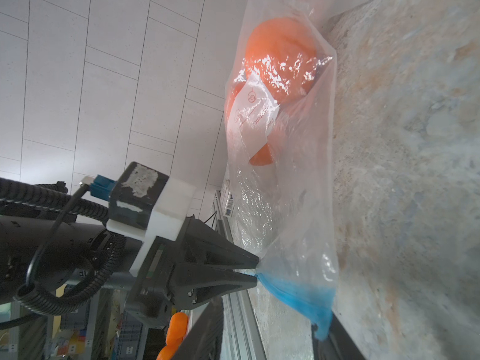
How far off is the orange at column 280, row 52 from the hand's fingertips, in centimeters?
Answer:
Approximately 21.7 cm
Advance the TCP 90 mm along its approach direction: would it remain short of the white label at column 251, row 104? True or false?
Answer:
True
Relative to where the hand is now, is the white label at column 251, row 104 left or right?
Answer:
Left
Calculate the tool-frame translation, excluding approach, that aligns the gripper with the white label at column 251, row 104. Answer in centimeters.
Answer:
Left by 2.3 cm, up by 5.7 cm
